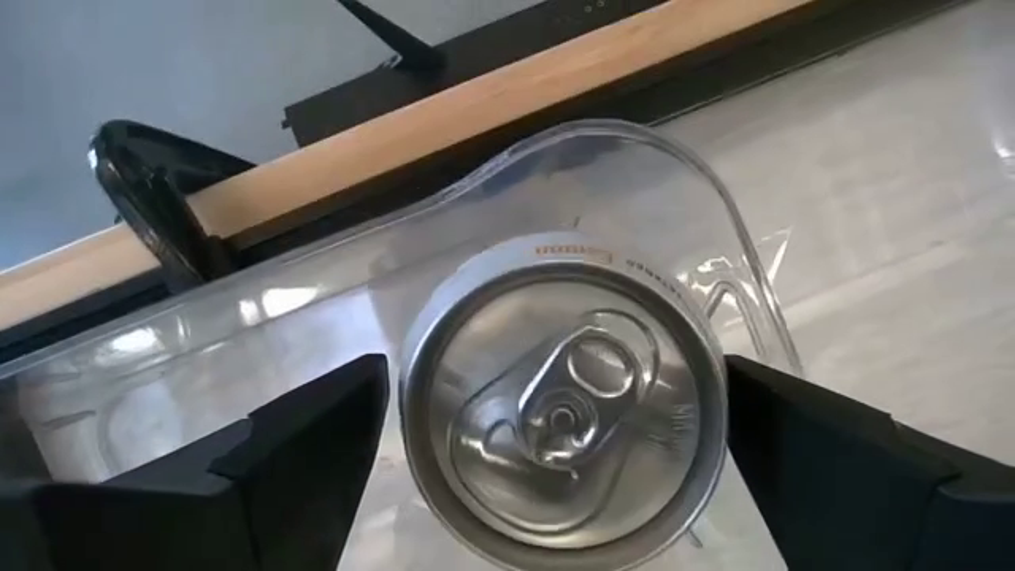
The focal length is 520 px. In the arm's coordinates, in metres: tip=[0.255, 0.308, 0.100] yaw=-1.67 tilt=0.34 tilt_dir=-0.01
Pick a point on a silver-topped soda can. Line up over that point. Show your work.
Silver-topped soda can: at (565, 403)
Going straight down, the gripper lands at: (558, 380)
Gap right in the image ≈ 0.000 m
Gap up in the image ≈ -0.001 m
Image right, in the arm's axes = (cos(yaw), sin(yaw)) = (cos(-1.67), sin(-1.67)) = (-0.099, -0.995)
Image up, in the arm's axes = (-sin(yaw), cos(yaw)) = (0.995, -0.099)
Move = gap right × image right + gap up × image up = 0.000 × (-0.099, -0.995) + (-0.001) × (0.995, -0.099) = (-0.001, 0.000) m
Target = tip + move = (0.255, 0.308) + (-0.001, 0.000) = (0.254, 0.308) m
Distance to move = √((-0.001)² + 0.000²) = 0.001 m
Already lined up (within 0.02 m)? 0.001 < 0.02, so yes
